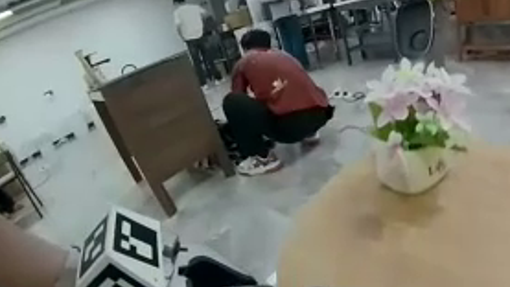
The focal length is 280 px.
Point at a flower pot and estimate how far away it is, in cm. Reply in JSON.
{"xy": [407, 172], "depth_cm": 41.5}
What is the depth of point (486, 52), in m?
2.333
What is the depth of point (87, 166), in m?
2.945
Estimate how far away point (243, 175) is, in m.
1.682
